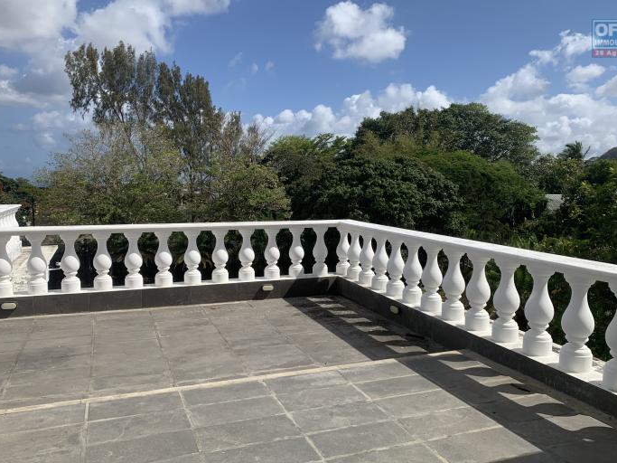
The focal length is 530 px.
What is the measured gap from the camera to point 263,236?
40.0 feet

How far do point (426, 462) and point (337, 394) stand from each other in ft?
2.95

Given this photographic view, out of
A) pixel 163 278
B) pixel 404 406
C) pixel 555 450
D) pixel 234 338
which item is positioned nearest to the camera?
pixel 555 450

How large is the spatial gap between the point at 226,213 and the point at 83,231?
32.0 ft

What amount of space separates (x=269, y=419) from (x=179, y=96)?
126 feet

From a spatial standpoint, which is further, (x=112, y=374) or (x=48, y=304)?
(x=48, y=304)

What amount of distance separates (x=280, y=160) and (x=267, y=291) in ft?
52.9

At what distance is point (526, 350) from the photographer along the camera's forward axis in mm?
3668

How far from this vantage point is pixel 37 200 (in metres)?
19.9

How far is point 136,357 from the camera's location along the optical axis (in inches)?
165

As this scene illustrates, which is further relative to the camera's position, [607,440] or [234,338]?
[234,338]

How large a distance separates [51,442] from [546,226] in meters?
17.7

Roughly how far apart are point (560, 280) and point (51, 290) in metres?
7.90

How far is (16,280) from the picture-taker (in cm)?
1105

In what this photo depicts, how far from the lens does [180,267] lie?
12.6 metres

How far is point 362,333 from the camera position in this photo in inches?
195

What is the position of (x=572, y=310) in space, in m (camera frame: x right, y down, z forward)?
(1.64, 0.49, 3.27)

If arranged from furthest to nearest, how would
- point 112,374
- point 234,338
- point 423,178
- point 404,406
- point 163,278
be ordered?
point 423,178, point 163,278, point 234,338, point 112,374, point 404,406

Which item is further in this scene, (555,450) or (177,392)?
(177,392)

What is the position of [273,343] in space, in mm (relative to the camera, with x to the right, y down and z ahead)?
(-312, 986, 4640)

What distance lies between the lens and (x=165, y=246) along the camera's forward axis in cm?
599

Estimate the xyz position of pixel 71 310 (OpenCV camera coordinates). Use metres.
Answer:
(-2.52, 0.84, 5.58)

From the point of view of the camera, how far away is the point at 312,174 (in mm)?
20516
